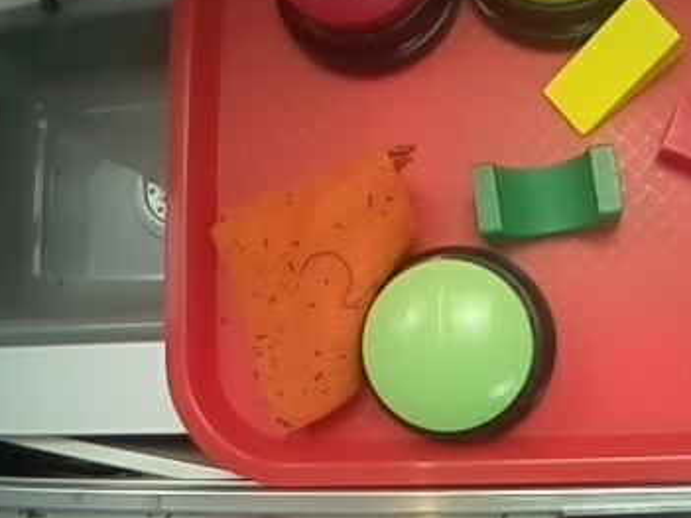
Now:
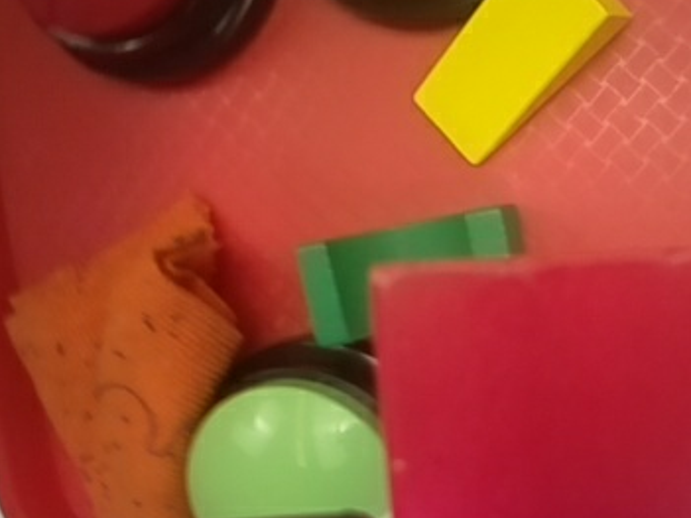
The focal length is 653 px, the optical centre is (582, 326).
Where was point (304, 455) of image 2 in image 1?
[460, 310]
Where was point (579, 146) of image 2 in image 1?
[652, 127]
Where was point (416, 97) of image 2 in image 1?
[545, 90]
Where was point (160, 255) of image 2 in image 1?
[390, 153]
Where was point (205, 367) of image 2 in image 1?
[395, 244]
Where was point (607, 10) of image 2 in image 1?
[679, 36]
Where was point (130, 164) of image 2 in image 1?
[330, 127]
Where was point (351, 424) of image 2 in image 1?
[497, 287]
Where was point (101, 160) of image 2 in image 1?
[307, 123]
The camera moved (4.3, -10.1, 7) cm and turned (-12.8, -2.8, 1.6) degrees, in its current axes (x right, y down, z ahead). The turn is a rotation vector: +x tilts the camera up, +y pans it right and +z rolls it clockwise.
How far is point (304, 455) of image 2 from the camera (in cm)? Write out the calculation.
Same point in image 1: (460, 310)
Lens distortion: small
Corrected for the turn = (460, 310) rotated by (12.8, 2.8, -1.6) degrees = (487, 165)
Shift in y = 165 - 455 = -290 px
Pixels from centre = 165 - 326 = -161 px
Depth = (focal length * move down - pixels from centre * move ahead) / shift = (653 * (-10.1) - (-161) * 7) / (-290) = (-6595.3 - (-1127)) / (-290) = -5468.3 / (-290) = 18.9 cm
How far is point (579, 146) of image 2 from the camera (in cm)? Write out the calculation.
Same point in image 1: (652, 127)
Lens distortion: small
Corrected for the turn = (652, 127) rotated by (12.8, 2.8, -1.6) degrees = (685, -52)
Shift in y = -52 - 146 = -198 px
Pixels from centre = -52 - 326 = -378 px
Depth = (focal length * move down - pixels from centre * move ahead) / shift = (653 * (-10.1) - (-378) * 7) / (-198) = (-6595.3 - (-2646)) / (-198) = -3949.3 / (-198) = 19.9 cm
